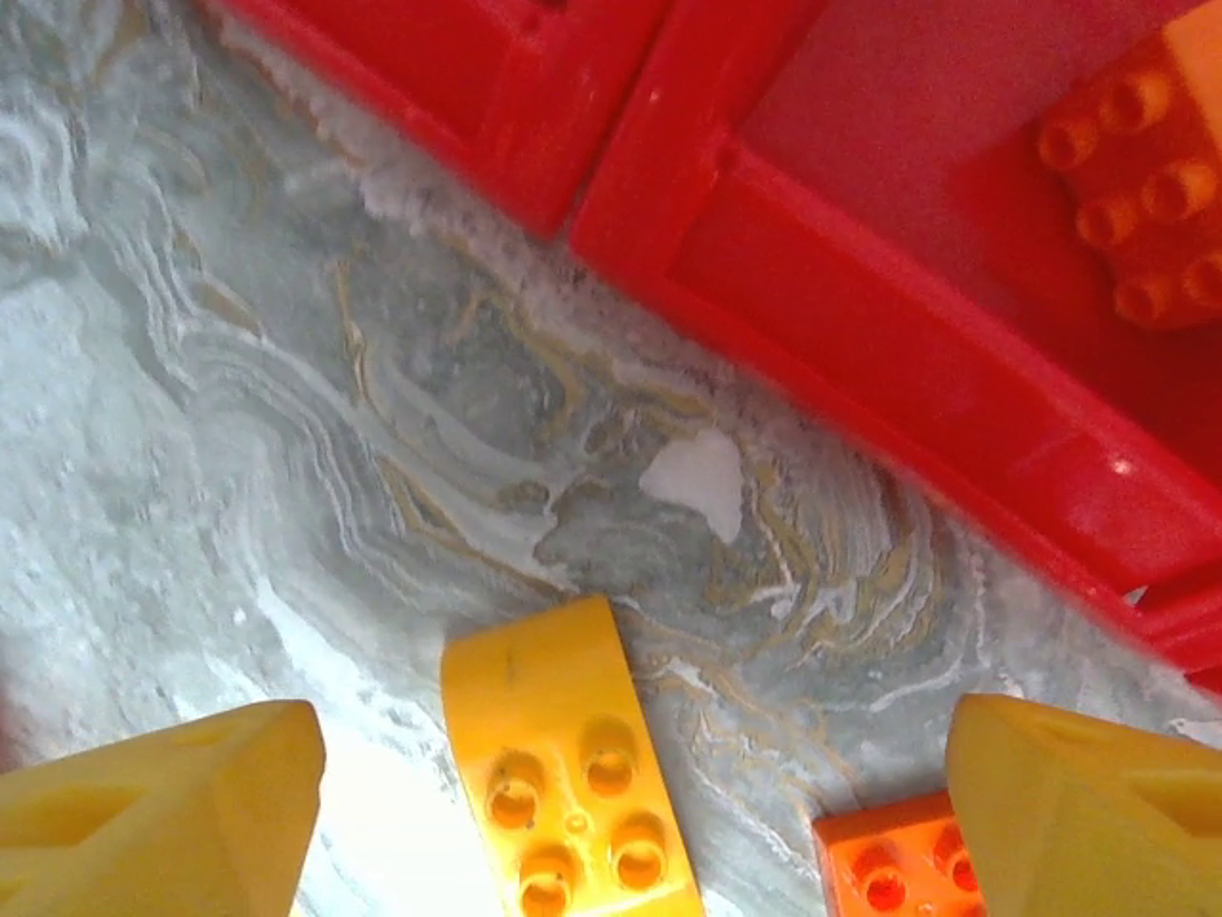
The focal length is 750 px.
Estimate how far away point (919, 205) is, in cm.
14.2
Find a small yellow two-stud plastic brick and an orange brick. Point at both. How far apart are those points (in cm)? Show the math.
Small yellow two-stud plastic brick: pixel (548, 736), depth ≈ 12.3 cm
Orange brick: pixel (1131, 138), depth ≈ 12.0 cm
Difference in the image plane ≈ 13.6 cm
Depth difference = 12.3 − 12.0 = 0.3 cm
Distance = √(difference in the image plane² + depth difference²) = √(13.6² + 0.3²) = 13.6 cm
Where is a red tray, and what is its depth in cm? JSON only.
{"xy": [909, 291], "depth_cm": 9.4}
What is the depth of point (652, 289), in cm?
10.7
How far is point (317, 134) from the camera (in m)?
0.138
